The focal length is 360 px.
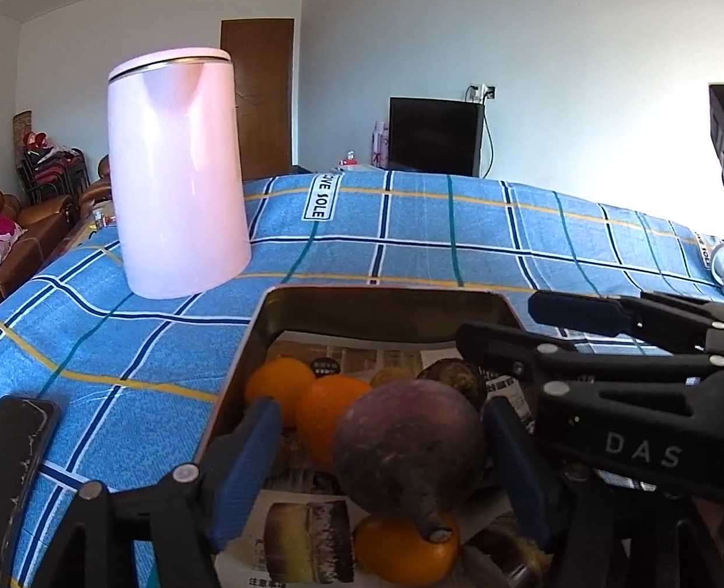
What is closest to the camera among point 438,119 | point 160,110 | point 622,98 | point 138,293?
point 160,110

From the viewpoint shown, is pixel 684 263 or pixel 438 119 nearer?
pixel 684 263

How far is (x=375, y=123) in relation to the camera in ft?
7.589

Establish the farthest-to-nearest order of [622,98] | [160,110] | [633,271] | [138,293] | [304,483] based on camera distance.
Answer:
[622,98]
[633,271]
[138,293]
[160,110]
[304,483]

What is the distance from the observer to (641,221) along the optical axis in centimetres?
40.5

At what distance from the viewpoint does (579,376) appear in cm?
8.8

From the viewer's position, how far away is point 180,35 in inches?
108.98

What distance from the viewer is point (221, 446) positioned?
0.276ft

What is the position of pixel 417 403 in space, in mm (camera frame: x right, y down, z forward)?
(16, 31, 96)

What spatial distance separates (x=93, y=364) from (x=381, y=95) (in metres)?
2.655

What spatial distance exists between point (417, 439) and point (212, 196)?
0.272 meters

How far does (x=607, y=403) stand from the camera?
0.216ft

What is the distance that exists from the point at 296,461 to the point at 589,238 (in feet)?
1.414

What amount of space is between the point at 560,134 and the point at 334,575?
5.358 feet

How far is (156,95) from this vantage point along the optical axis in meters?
0.208

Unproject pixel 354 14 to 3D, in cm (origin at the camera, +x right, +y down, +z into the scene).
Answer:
(-10.0, -241.5, 236.4)

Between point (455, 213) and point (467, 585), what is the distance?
0.377 metres

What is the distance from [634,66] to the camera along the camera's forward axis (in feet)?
2.680

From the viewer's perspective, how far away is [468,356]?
137mm

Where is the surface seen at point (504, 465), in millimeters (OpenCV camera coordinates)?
(40, 48, 85)

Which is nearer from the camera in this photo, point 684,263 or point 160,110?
point 160,110

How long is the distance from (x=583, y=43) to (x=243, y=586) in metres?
1.721

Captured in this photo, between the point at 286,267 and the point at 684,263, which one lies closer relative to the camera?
the point at 286,267
